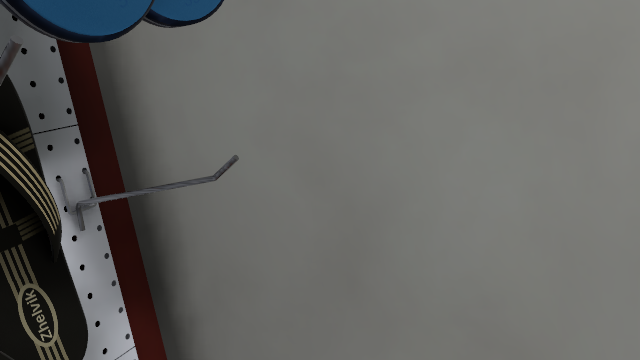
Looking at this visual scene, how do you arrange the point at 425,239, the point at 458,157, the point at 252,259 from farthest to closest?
the point at 252,259 > the point at 425,239 > the point at 458,157

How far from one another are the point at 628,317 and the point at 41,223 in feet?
1.21

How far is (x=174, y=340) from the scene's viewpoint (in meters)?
0.58

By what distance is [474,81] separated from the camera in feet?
1.28

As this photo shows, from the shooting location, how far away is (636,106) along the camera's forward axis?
0.35m

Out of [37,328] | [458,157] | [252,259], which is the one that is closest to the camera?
[37,328]

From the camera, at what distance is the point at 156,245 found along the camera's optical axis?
1.847ft

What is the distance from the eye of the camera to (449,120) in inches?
15.89

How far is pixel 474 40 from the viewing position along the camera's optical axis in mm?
383

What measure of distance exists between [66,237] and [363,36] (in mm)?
280

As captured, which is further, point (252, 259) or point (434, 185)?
point (252, 259)

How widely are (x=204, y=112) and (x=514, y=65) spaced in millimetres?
253

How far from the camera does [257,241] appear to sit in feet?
1.66

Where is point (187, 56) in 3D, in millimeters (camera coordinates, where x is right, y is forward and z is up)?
(-110, 491, 103)

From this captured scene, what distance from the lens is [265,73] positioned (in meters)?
0.46

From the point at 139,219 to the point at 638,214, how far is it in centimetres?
42.0

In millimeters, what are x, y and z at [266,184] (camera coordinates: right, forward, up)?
(-44, 487, -4)

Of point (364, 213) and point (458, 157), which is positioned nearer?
point (458, 157)

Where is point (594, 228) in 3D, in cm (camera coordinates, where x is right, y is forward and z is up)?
(17.6, 37.8, -3.1)

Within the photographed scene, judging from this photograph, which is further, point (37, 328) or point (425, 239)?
point (425, 239)

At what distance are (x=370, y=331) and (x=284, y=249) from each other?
0.10m

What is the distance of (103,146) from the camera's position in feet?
1.68

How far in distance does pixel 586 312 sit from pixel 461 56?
190 millimetres
